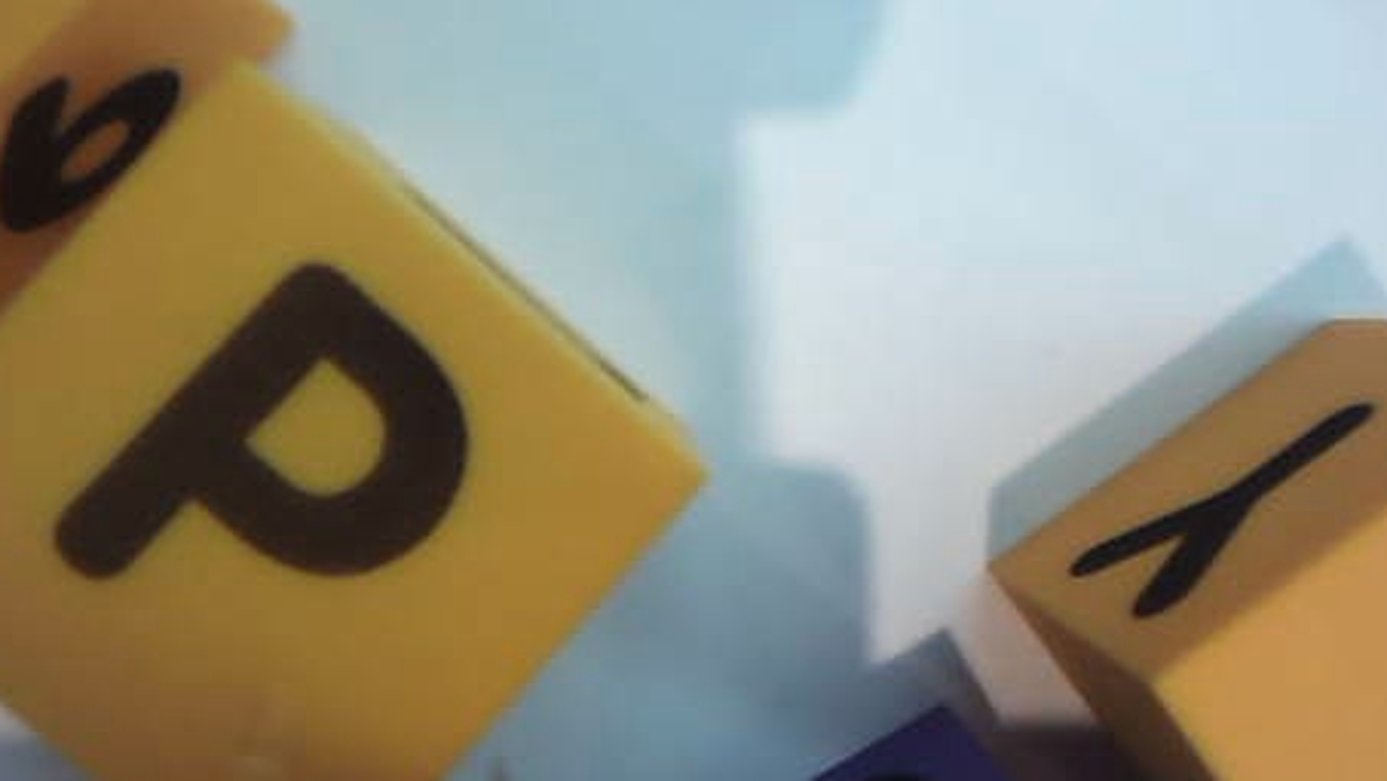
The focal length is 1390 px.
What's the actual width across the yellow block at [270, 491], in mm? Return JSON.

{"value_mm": 49}

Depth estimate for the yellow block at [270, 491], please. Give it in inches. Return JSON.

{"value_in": 4.3}

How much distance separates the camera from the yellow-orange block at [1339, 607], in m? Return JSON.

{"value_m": 0.112}

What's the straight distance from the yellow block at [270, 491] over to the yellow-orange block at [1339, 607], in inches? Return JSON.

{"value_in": 3.4}

